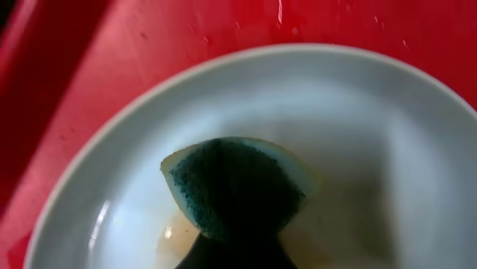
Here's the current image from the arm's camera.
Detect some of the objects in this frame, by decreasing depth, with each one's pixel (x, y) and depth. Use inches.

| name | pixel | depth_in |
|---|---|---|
| white plate | [395, 148] | 4.0 |
| red tray | [66, 67] | 3.3 |

